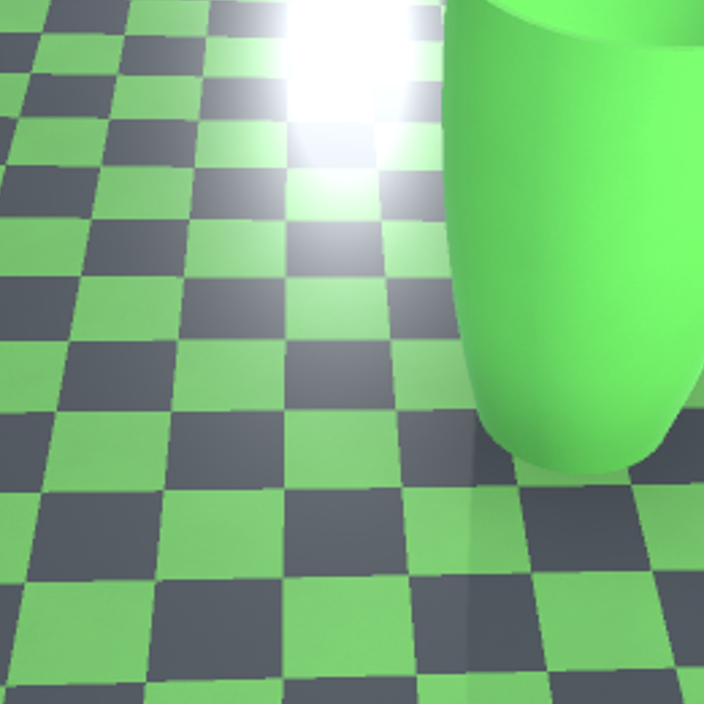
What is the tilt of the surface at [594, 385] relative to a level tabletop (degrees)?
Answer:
80°
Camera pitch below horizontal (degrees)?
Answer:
39°
